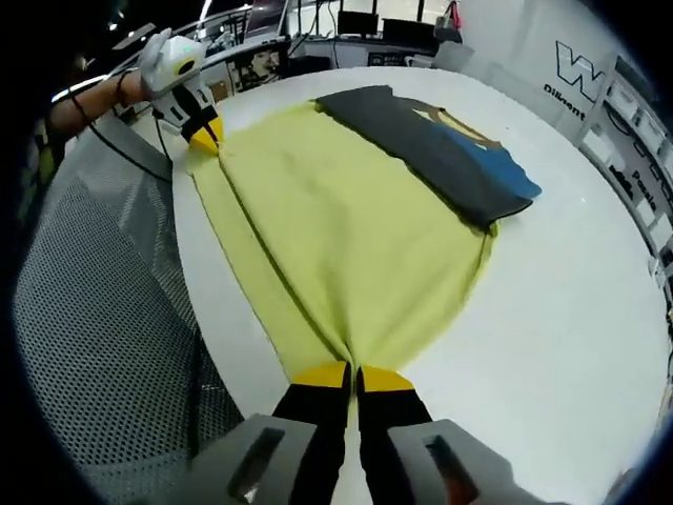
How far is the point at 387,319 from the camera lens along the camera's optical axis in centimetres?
13.5

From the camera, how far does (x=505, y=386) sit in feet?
0.366

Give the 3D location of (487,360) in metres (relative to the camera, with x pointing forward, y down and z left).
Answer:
(0.123, 0.069, -0.097)

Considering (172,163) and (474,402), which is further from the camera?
(172,163)

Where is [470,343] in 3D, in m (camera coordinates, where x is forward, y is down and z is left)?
(0.129, 0.056, -0.083)

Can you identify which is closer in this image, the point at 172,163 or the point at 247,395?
the point at 247,395

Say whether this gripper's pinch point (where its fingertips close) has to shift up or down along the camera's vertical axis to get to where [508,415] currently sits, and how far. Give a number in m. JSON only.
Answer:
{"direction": "down", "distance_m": 0.056}

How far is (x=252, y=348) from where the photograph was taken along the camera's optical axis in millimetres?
125

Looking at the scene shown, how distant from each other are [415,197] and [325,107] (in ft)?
0.721

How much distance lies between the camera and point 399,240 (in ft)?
0.541

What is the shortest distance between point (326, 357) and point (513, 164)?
34.9cm

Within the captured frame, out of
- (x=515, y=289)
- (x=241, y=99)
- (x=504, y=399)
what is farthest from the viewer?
(x=241, y=99)

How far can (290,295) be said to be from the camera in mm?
144

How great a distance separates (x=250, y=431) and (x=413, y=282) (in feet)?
0.428

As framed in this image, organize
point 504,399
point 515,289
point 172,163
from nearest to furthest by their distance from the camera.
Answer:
1. point 504,399
2. point 515,289
3. point 172,163

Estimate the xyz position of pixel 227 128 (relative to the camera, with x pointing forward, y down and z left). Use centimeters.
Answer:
(27.1, -21.7, 19.8)

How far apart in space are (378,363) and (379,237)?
91 mm

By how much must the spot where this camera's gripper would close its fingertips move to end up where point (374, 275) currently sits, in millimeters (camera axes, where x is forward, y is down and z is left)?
(23, -47, -6)

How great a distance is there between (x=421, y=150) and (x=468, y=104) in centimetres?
35.3

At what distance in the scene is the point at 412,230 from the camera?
170mm

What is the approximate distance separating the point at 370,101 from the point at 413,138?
0.384 feet

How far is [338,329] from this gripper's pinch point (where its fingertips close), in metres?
0.023

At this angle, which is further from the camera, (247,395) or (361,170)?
(361,170)

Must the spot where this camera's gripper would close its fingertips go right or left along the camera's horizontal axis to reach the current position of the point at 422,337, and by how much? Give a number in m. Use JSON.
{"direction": "right", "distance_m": 0.035}

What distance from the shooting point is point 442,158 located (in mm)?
219

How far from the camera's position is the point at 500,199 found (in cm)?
18.3

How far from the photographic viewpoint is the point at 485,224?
17.2 centimetres
